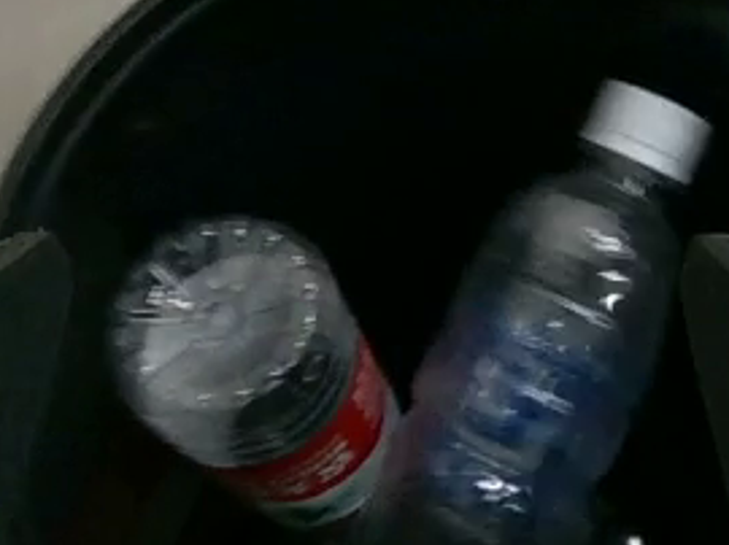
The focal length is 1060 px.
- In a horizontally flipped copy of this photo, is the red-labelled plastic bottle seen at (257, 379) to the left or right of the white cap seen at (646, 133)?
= right
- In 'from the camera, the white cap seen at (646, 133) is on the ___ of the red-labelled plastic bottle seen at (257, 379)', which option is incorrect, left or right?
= left
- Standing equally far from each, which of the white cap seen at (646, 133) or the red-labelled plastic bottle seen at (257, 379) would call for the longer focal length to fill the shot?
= the white cap
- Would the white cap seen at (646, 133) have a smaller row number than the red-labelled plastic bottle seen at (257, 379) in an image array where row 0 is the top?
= yes
